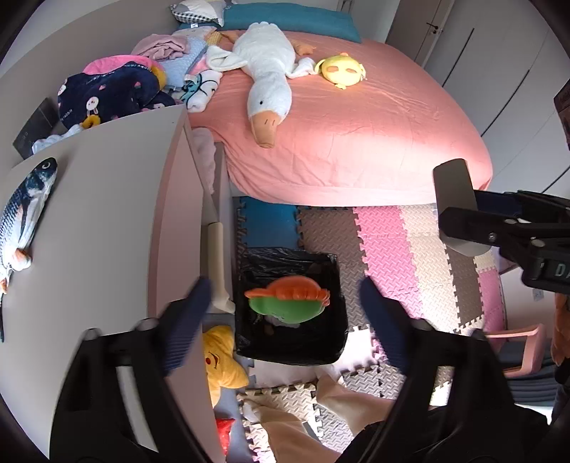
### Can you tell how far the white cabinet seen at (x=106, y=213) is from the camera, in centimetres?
15.6 cm.

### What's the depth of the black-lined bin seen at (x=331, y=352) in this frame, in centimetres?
60.3 cm.

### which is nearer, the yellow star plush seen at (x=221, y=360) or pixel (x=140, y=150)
Pixel (x=140, y=150).

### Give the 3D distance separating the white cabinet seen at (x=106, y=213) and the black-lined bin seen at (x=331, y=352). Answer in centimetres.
68.0 cm.

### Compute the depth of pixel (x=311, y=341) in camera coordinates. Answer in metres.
0.728 m.

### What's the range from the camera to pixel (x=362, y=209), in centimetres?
107.6 cm.

